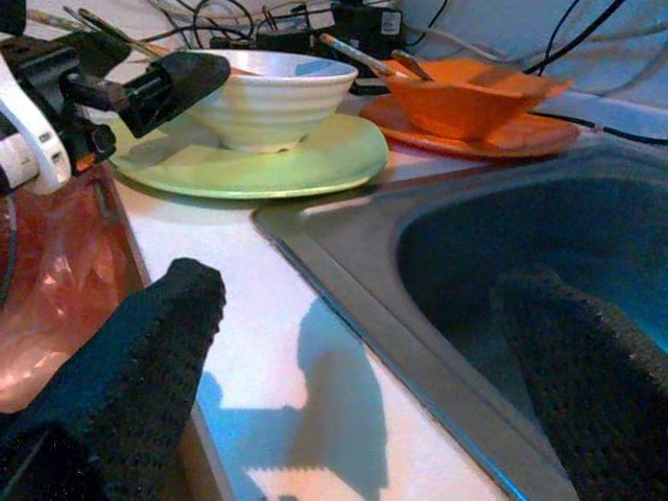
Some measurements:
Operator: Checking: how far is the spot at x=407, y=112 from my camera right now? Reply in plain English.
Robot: Relative to the camera, the spot at x=407, y=112 sits at a depth of 42.6 centimeters.
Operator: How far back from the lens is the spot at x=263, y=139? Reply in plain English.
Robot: The z-distance from the camera to the spot at x=263, y=139 is 32.6 centimeters.
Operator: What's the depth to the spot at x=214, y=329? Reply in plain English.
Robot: From the viewpoint of this photo, the spot at x=214, y=329 is 9.6 centimeters away.
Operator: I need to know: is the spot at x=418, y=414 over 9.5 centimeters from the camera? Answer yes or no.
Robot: yes
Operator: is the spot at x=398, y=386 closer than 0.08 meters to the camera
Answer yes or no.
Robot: no
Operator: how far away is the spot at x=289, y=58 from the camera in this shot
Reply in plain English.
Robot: The spot at x=289, y=58 is at a depth of 40.6 centimeters.
